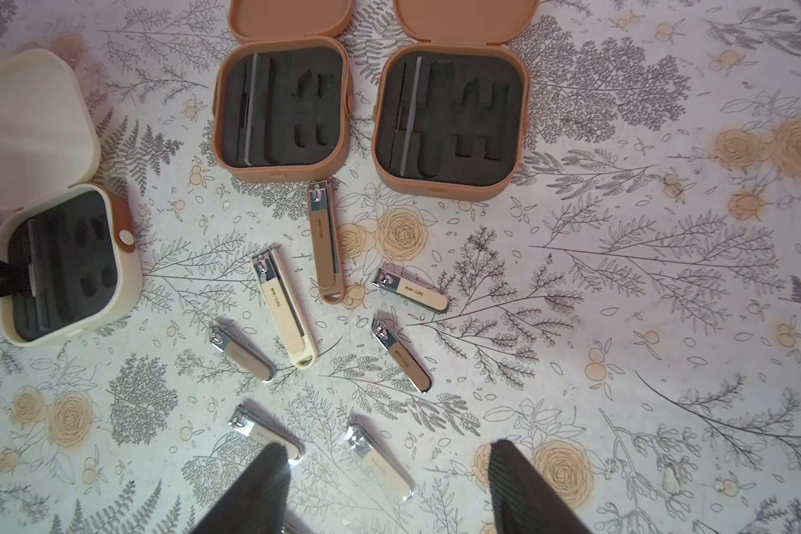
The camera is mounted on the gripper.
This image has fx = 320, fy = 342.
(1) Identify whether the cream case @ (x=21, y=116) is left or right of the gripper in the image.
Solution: Left
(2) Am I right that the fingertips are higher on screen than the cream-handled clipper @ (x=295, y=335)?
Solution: No
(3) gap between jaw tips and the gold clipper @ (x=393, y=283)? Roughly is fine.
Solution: 144 mm
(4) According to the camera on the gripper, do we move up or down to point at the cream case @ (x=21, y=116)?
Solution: Up
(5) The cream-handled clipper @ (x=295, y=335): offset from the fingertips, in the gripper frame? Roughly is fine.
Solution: Left 68 mm; down 48 mm; forward 129 mm
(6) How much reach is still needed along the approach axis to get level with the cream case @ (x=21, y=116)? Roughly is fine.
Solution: 256 mm
